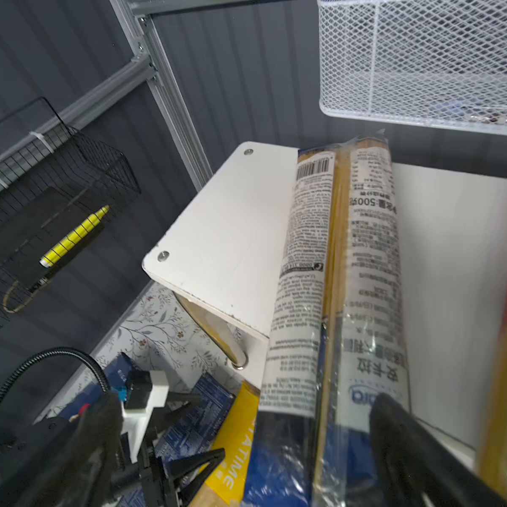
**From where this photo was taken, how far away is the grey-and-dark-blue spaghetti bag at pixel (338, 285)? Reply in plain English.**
From the lens, the grey-and-dark-blue spaghetti bag at pixel (338, 285) is about 0.186 m away.

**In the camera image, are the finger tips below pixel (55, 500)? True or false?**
False.

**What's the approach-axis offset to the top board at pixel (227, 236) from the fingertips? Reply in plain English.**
Depth-wise, along the approach, the top board at pixel (227, 236) lies in front of the fingers by 0.188 m.

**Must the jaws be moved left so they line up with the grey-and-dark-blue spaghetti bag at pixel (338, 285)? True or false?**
false

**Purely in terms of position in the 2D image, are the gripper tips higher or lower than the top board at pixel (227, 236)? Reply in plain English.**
In the 2D image, the gripper tips appear lower than the top board at pixel (227, 236).

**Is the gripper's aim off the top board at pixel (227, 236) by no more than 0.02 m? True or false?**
false

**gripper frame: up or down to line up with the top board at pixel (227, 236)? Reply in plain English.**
To aim directly at the top board at pixel (227, 236), the end effector must shift, in its own frame, down.

